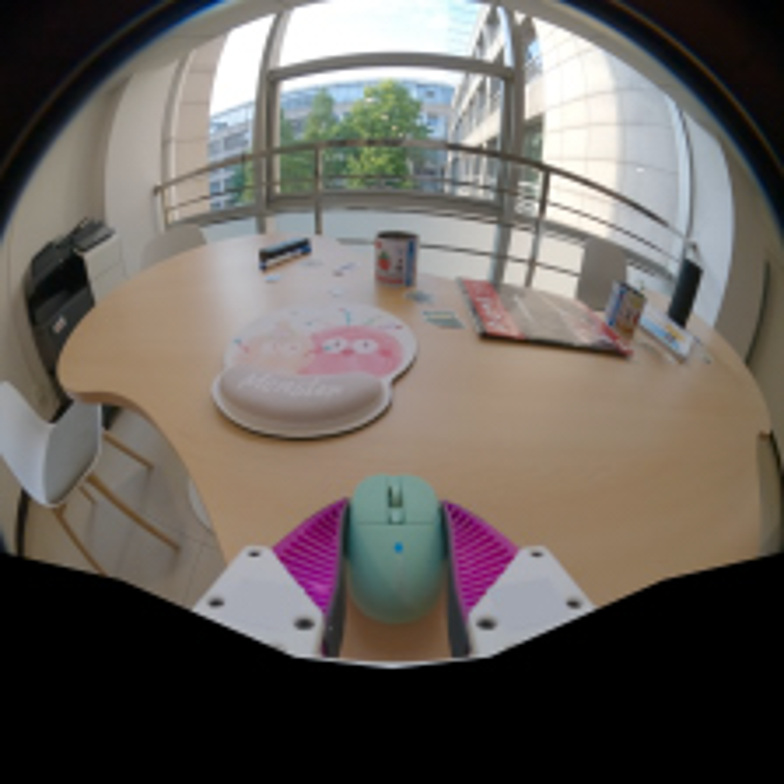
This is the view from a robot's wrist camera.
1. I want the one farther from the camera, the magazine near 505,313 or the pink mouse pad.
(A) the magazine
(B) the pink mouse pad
A
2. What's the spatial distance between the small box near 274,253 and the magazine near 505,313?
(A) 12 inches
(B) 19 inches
B
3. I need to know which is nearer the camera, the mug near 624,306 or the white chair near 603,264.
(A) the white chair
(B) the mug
B
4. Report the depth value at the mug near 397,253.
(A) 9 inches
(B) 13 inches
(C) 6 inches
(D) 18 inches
D
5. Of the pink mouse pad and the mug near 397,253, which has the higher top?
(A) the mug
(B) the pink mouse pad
A
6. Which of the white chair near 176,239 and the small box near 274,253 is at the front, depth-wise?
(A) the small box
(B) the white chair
A
